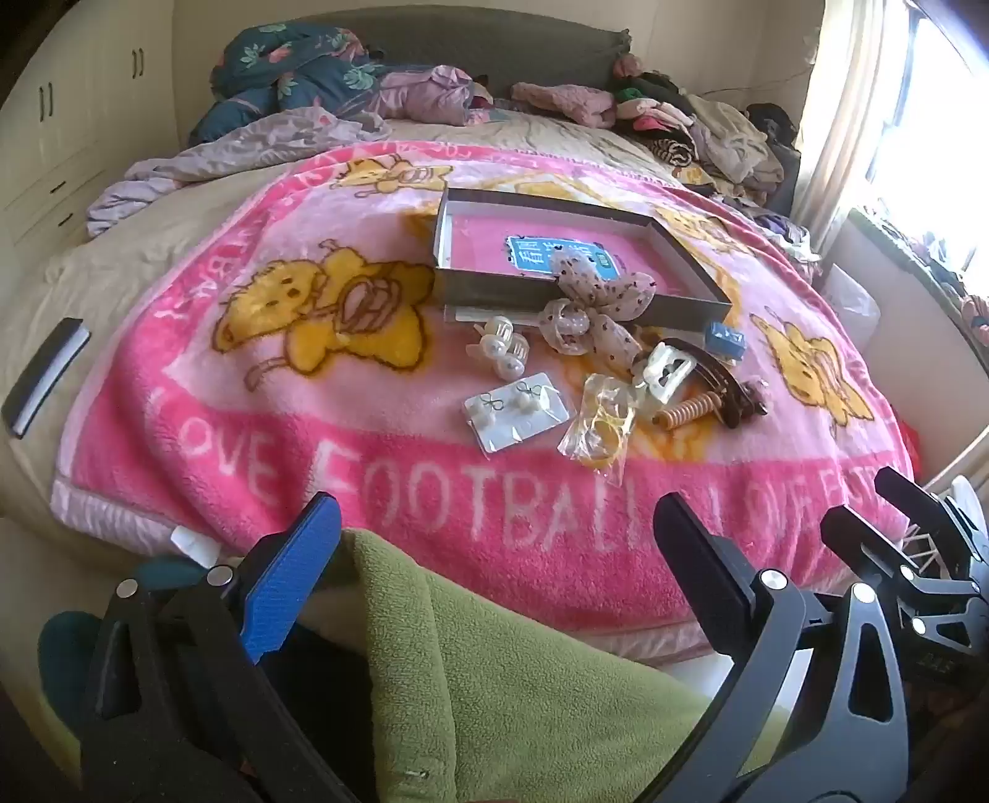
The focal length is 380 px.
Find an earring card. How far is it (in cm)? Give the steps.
Position in the image: (517, 411)
Edge pixels: (504, 385), (527, 439)
Size in the image = √((527 − 504)² + (439 − 385)²) = 59 px
Real size ≈ 4.0 cm
Distance = focal length × real size ÷ size in the image = 380 × 4.0 ÷ 59 = 25.8 cm
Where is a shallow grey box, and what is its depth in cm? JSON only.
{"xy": [517, 288], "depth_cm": 30.8}
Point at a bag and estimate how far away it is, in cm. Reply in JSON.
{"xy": [600, 430], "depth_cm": 25.8}
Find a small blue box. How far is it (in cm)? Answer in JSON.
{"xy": [725, 340], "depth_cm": 31.9}
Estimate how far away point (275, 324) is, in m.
0.279
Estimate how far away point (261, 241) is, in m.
0.376
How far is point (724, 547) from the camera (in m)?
0.076
